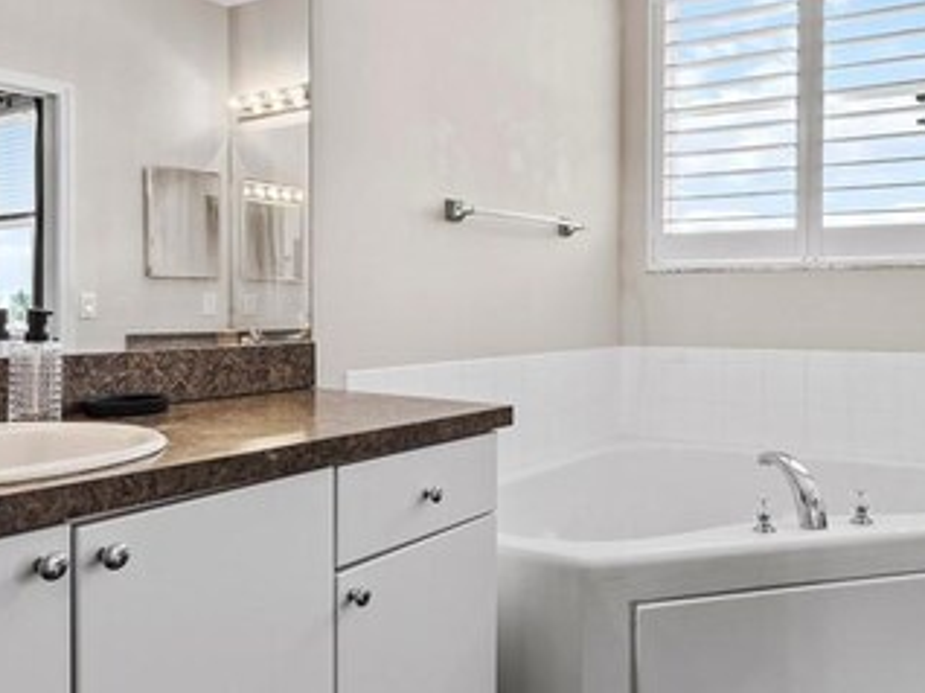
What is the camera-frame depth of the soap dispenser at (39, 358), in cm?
151.3
